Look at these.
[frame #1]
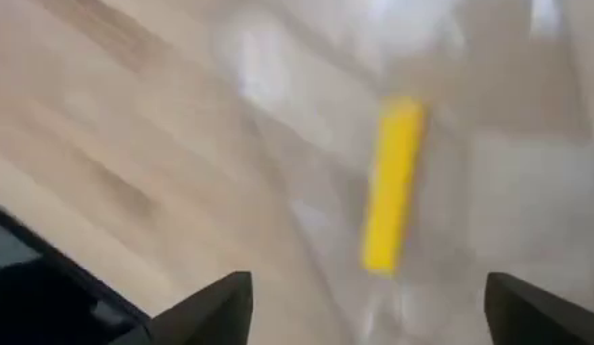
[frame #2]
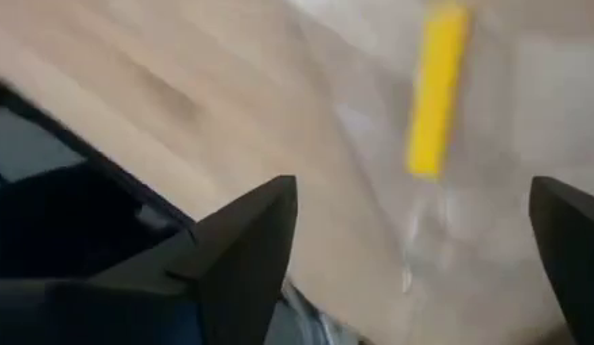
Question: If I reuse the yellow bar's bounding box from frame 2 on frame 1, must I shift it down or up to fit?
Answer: down

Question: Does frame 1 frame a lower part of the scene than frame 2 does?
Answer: no

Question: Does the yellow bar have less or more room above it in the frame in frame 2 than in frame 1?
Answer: less

